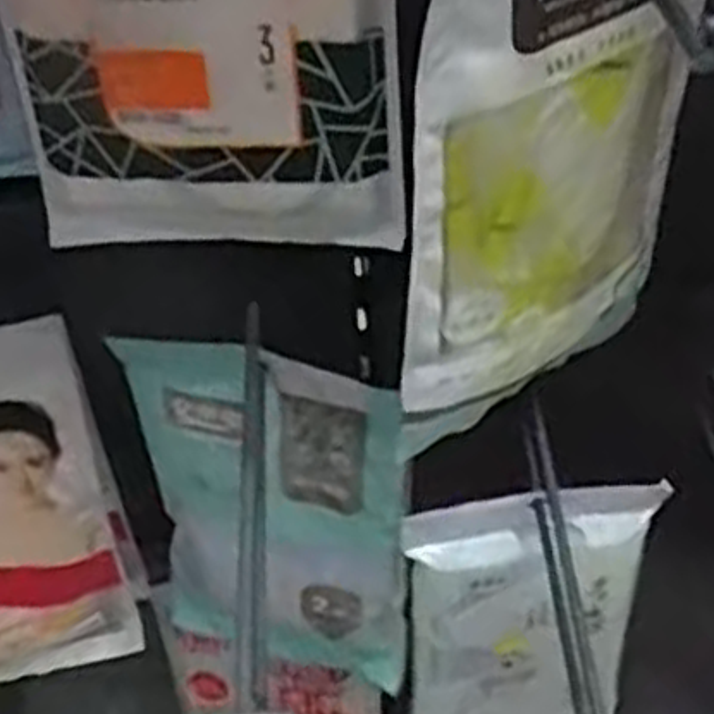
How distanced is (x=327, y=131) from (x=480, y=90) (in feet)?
0.26

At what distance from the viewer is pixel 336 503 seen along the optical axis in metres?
0.67

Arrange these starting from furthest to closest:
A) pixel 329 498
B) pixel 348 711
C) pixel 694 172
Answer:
pixel 348 711
pixel 694 172
pixel 329 498

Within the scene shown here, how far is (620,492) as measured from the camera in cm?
66.4

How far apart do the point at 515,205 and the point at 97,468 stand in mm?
324

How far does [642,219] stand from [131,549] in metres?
0.40

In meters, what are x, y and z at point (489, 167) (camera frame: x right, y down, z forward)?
(0.054, -0.077, 0.481)

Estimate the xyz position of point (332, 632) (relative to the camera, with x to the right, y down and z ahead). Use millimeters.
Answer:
(-15, 172, 733)

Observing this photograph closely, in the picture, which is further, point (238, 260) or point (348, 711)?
point (348, 711)

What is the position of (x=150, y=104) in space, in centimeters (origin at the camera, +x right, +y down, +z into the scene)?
(-8.9, -10.9, 50.1)

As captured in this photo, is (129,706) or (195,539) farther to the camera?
(129,706)

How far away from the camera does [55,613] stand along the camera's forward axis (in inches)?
28.83

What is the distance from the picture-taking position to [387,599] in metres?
0.70

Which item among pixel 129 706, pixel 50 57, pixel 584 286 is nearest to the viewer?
pixel 50 57

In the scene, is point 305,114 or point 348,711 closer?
point 305,114

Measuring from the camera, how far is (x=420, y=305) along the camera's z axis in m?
0.51

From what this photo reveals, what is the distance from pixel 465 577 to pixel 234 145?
301 millimetres

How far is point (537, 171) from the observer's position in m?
0.49

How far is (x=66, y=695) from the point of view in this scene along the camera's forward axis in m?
1.13

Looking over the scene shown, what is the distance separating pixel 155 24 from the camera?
0.47 m

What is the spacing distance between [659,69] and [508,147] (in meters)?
0.09

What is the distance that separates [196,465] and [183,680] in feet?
1.16

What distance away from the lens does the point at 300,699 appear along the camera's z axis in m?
0.95
